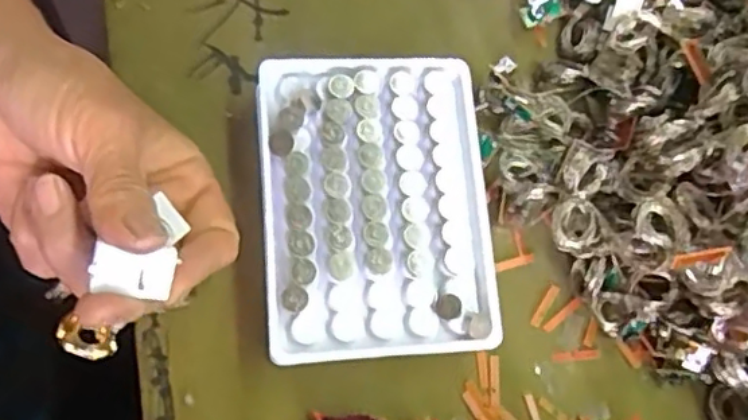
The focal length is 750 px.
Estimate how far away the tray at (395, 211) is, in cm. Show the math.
Edges: (380, 58), (380, 358)
Actual size ≈ 12.9 cm
Size in pixels = 358 − 58 = 300 px
Distance from the camera = focal length × actual size ÷ size in pixels = 750 × 12.9 ÷ 300 = 32.2 cm
